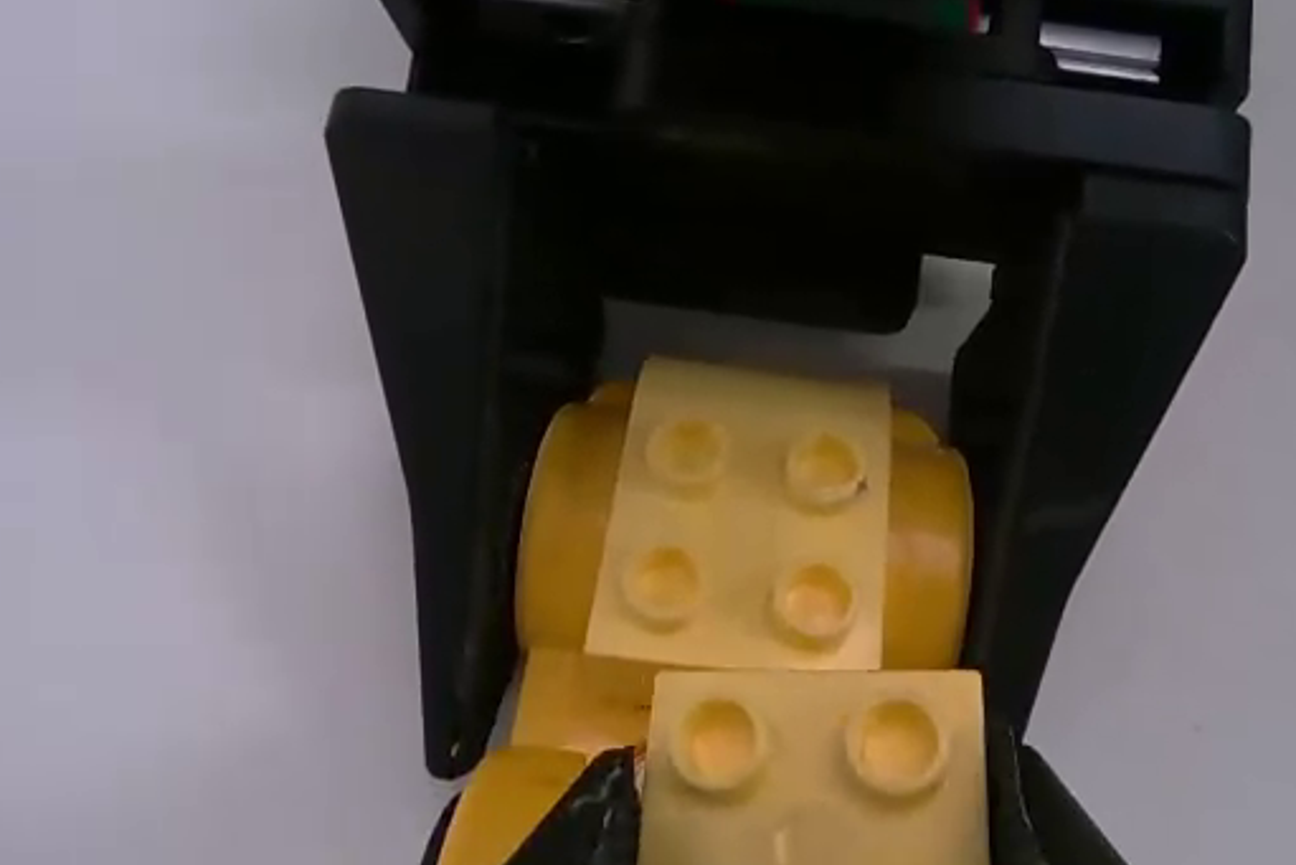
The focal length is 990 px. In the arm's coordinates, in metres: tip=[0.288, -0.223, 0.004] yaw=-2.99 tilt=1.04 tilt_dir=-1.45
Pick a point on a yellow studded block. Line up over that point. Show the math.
Yellow studded block: at (817, 861)
Where the gripper would land: (792, 810)
Error right in the picture ≈ 0.001 m
Error up in the picture ≈ -0.005 m
Picture right, in the arm's axes = (cos(yaw), sin(yaw)) = (cos(-2.99), sin(-2.99)) = (-0.989, -0.151)
Picture up, in the arm's axes = (-sin(yaw), cos(yaw)) = (0.151, -0.989)
Move = error right * picture right + error up * picture up = 0.001 * (-0.989, -0.151) + (-0.005) * (0.151, -0.989) = (-0.002, 0.005) m
New position = tip + move = (0.288, -0.223) + (-0.002, 0.005) = (0.286, -0.218) m
Length of the move = sqrt((-0.002)^2 + 0.005^2) = 0.005 m
Already lined up (within 0.02 m)? 0.005 < 0.02, so yes
